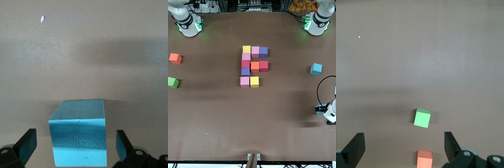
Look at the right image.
Operator: Robot, is the green cube at pixel (421, 118) under 21 cm from your finger tips?
Robot: no
